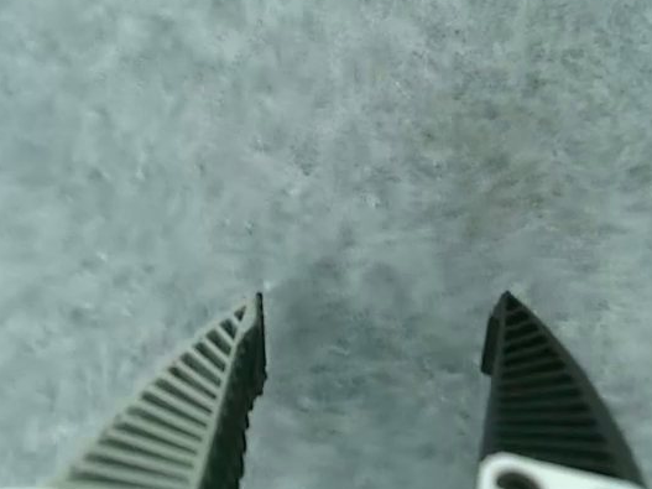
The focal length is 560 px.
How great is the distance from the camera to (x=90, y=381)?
0.144 metres

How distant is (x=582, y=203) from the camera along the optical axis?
169 mm

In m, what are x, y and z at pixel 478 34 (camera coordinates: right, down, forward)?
(0.046, -0.064, 0.170)

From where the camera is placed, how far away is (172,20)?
15.7 cm

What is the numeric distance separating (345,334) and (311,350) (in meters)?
0.010

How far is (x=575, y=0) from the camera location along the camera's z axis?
176mm

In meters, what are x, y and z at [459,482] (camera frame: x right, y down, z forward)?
(0.037, 0.065, 0.154)

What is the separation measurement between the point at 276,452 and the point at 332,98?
3.89 inches

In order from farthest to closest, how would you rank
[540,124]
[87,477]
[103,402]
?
[540,124] → [103,402] → [87,477]

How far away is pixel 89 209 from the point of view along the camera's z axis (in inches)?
5.84

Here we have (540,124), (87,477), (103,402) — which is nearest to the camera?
(87,477)

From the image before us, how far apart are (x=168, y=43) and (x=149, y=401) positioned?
4.08 inches

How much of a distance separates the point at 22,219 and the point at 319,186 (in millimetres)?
78

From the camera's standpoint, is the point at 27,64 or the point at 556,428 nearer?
the point at 556,428

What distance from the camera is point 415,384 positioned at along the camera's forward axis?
6.10 inches

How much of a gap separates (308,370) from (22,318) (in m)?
0.074

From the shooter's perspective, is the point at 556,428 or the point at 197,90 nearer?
the point at 556,428

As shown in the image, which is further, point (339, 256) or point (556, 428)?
point (339, 256)

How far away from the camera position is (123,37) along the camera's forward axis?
15.5 centimetres

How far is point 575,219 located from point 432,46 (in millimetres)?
68

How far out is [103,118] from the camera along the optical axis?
15.1 centimetres

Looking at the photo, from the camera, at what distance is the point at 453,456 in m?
0.154

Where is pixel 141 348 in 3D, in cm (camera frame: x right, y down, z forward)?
(-4.8, 2.7, 14.6)
